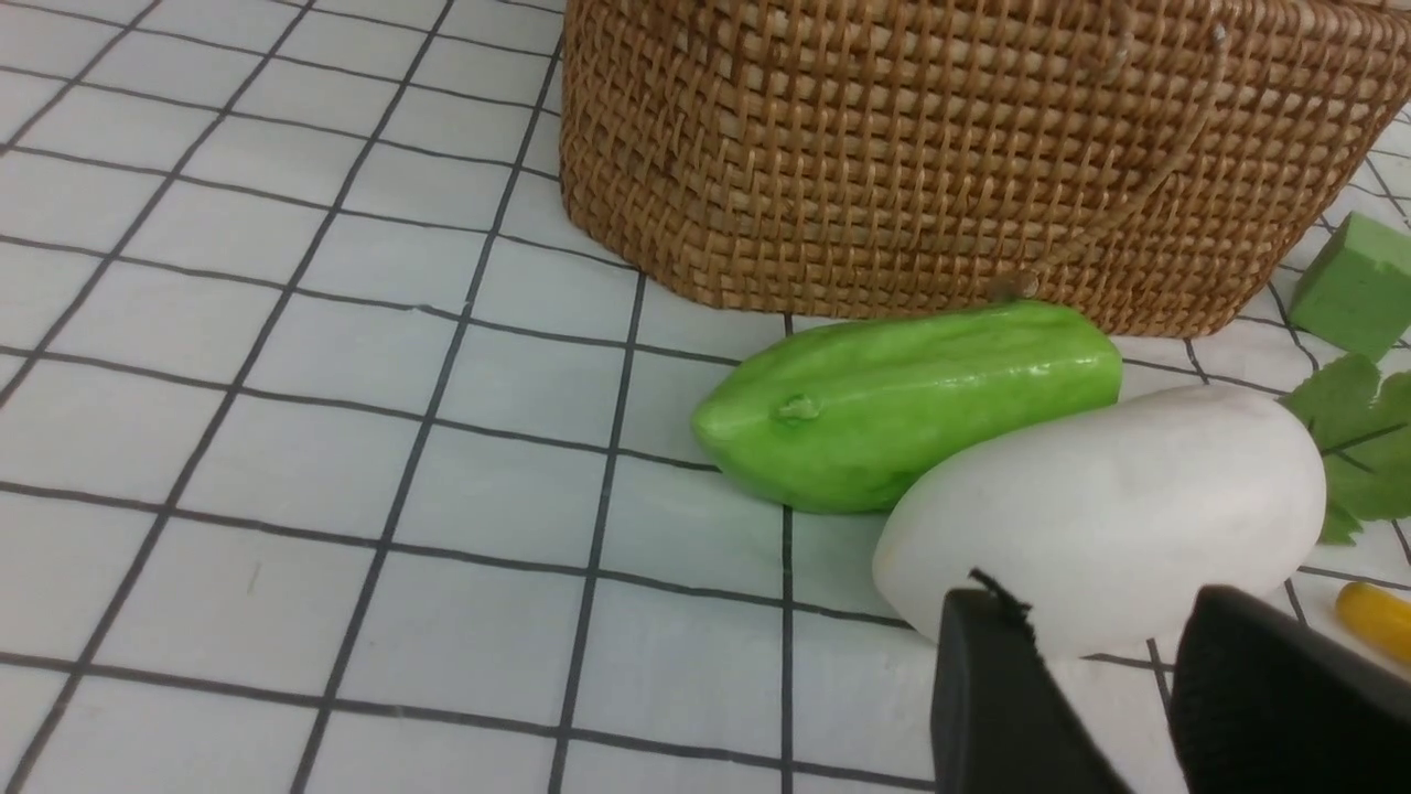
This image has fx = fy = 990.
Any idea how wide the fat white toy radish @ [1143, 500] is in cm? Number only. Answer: 5.1
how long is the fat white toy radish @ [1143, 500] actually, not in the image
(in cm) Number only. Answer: 10.3
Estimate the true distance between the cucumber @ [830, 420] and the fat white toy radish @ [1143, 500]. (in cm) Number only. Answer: 6.9
